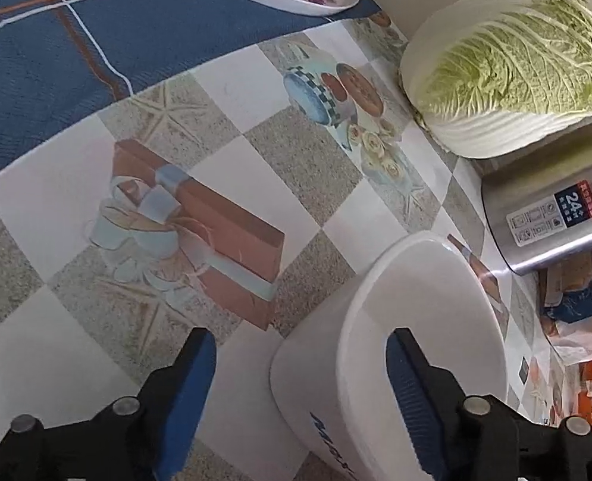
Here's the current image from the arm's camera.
- please estimate depth for the point at (x=485, y=149)
[cm]
- I'd estimate 28.7 cm.
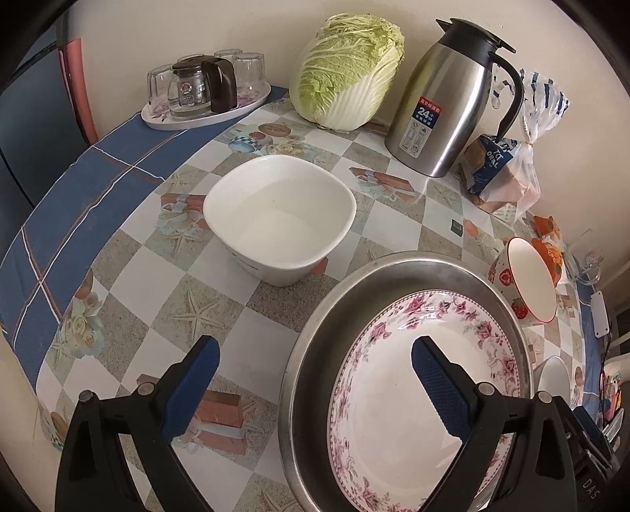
- please estimate depth for the point at (x=195, y=323)
[cm]
- I'd estimate 18.3 cm.
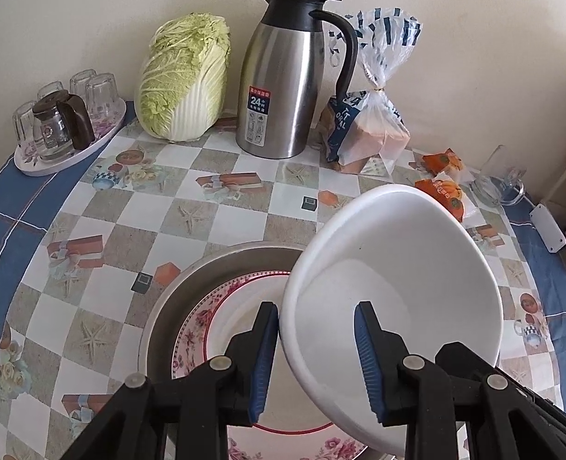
- please estimate depth for the point at (x=225, y=79)
[cm]
- I'd estimate 40.2 cm.
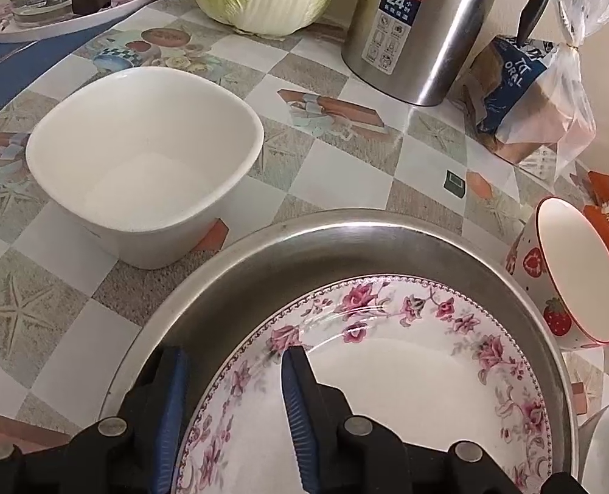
- please estimate depth for the point at (x=320, y=404)
[cm]
- I'd estimate 9.3 cm.
